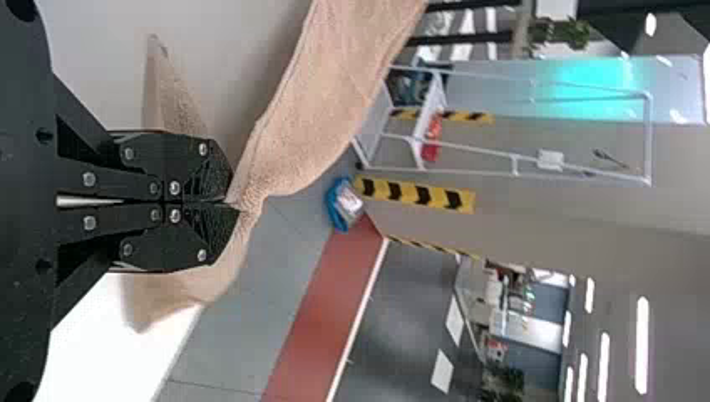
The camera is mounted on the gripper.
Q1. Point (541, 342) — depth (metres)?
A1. The depth is 12.609 metres.

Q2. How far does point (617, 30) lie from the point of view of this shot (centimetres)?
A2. 178.2 centimetres.

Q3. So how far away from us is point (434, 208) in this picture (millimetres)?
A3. That's 2259 millimetres.

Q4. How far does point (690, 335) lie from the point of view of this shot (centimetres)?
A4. The depth is 359.6 centimetres.

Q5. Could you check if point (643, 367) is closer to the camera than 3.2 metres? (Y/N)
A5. N

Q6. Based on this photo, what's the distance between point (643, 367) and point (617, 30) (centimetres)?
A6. 456.8 centimetres

